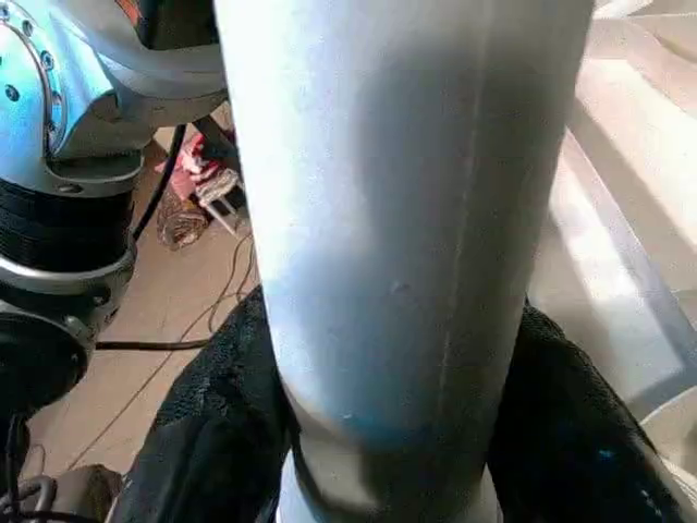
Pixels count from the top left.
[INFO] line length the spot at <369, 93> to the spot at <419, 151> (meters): 0.008
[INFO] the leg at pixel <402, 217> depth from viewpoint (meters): 0.049
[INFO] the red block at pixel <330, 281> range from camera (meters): Not found
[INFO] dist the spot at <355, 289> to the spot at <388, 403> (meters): 0.021
